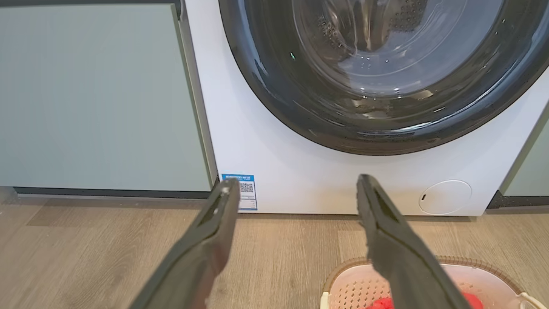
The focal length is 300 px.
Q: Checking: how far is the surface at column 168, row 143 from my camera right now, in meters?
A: Close to 0.599 meters.
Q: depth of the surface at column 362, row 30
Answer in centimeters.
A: Somewhere near 44.5 centimeters.
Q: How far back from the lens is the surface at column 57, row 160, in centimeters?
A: I'd estimate 65.4 centimeters.
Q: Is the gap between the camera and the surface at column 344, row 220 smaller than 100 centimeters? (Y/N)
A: Y
